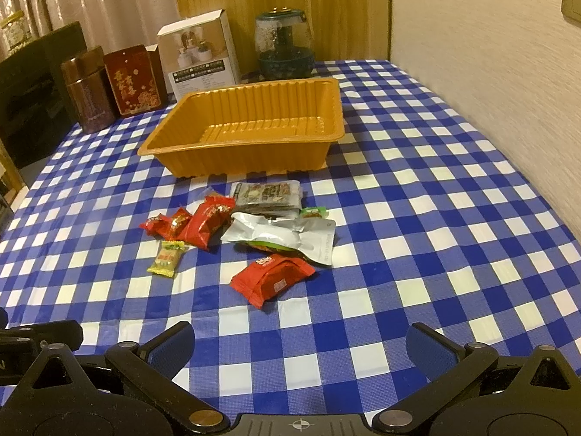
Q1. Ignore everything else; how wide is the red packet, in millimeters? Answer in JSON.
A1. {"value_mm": 36}

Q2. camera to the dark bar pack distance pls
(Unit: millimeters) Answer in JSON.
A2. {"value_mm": 363}

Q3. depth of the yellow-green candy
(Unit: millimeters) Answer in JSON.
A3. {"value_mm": 334}

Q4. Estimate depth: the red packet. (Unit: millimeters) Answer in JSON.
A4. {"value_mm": 285}

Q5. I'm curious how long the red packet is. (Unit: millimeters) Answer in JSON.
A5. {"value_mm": 64}

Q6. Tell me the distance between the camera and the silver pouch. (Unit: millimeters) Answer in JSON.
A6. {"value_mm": 317}

